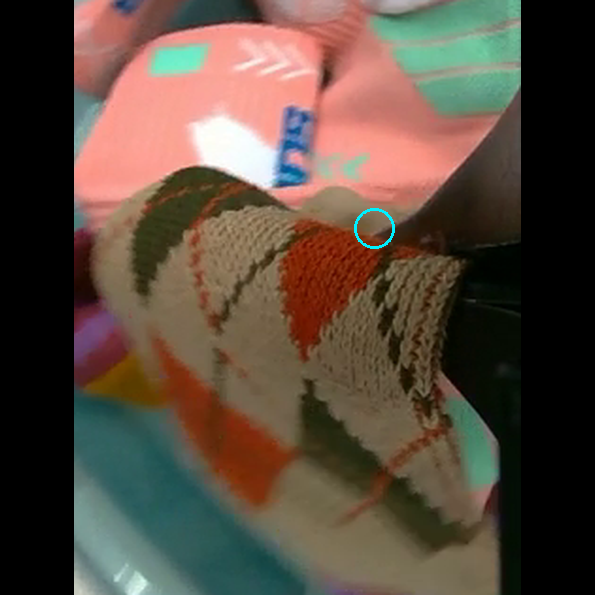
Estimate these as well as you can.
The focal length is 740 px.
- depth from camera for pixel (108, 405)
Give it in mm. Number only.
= 273
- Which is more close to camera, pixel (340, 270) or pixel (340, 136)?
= pixel (340, 270)
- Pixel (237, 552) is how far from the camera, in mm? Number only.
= 242
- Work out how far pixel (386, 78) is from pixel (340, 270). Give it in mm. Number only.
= 157
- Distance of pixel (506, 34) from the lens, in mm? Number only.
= 215
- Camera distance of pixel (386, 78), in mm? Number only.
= 243
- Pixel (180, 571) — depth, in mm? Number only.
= 220
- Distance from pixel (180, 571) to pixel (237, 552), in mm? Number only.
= 26
